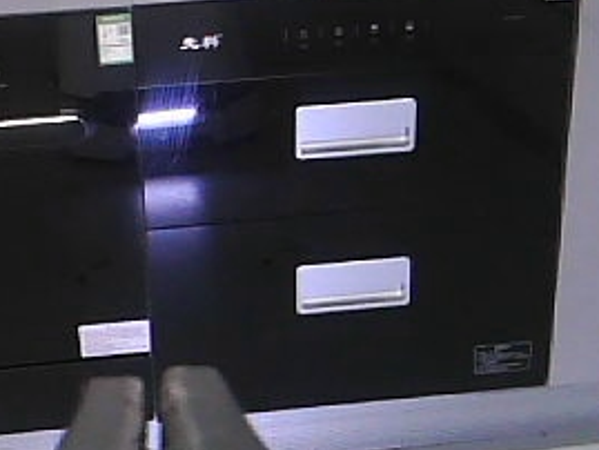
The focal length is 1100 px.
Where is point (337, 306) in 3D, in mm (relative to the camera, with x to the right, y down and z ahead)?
(53, 120, 1657)

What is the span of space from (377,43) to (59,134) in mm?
437

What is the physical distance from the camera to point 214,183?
152.9 cm

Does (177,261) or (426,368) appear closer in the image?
(177,261)

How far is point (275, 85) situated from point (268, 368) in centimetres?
45.5

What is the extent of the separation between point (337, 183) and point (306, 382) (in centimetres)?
34.0

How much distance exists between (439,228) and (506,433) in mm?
425

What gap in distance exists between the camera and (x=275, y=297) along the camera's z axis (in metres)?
1.63

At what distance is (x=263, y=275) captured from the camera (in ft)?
5.28

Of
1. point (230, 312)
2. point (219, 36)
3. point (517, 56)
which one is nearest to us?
point (219, 36)

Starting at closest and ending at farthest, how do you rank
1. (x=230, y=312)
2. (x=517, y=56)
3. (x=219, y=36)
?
(x=219, y=36)
(x=517, y=56)
(x=230, y=312)

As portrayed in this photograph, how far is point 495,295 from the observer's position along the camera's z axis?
1654mm

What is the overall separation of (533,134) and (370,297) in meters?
0.33

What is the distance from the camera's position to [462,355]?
1732 mm

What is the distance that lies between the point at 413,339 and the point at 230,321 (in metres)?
0.28

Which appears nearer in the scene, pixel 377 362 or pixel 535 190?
pixel 535 190

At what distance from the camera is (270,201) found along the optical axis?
4.970 feet

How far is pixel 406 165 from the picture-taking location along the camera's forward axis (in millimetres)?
1540

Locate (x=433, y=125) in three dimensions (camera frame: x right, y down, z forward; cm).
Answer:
(17.7, -13.4, 152.5)

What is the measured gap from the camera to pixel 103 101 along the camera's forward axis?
1.44 m

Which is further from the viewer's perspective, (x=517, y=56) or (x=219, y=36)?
(x=517, y=56)

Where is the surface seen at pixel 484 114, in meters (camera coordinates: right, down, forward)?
(0.245, -0.149, 1.534)

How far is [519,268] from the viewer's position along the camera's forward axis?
1643 mm
